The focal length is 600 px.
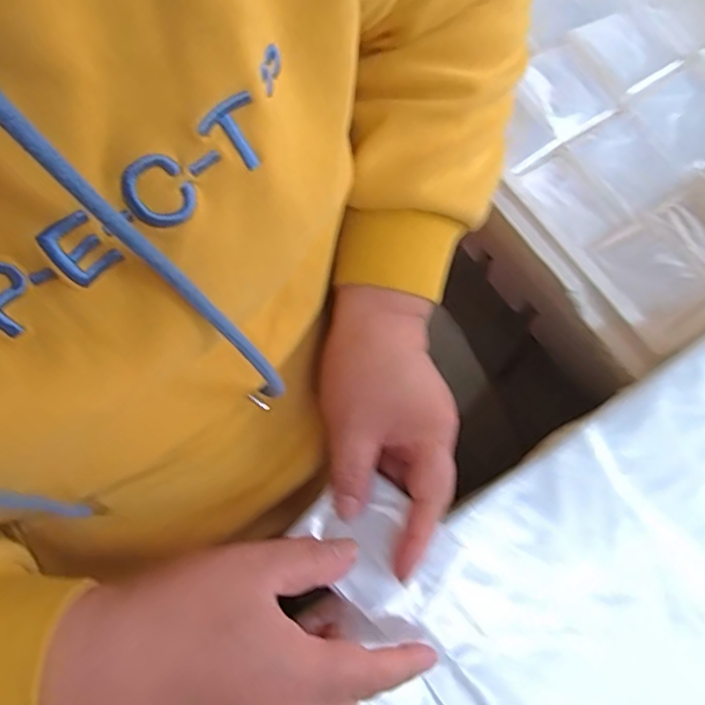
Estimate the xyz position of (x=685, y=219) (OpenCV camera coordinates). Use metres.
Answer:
(0.272, -0.109, 0.488)

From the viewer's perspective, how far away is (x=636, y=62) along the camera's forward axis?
0.54 m

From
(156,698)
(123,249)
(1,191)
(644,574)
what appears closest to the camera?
(1,191)

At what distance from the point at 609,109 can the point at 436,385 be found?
1.184ft

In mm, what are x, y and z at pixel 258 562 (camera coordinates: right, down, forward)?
(-43, 96, 274)

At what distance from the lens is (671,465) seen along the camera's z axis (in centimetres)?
34.9

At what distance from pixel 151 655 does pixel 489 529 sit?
0.19m

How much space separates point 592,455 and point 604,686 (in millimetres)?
123

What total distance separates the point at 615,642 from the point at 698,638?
0.147 feet

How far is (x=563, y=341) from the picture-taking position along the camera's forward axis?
52.2 centimetres

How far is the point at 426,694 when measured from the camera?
1.050 ft

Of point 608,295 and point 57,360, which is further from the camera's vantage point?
point 608,295

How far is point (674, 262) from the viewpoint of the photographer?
0.48 meters

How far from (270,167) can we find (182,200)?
0.03m

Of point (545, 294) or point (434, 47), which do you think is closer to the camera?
point (434, 47)

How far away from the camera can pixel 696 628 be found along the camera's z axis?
1.072 ft

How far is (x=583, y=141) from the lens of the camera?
516mm

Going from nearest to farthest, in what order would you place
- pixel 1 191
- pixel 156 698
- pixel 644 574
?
pixel 1 191
pixel 156 698
pixel 644 574

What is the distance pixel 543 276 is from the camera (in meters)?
0.48

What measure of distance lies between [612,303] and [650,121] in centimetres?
18.4

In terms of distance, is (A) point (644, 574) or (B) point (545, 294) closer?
(A) point (644, 574)

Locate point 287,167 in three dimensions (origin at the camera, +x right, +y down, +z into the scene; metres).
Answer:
(-0.023, -0.067, 0.215)

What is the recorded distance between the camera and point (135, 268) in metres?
0.21
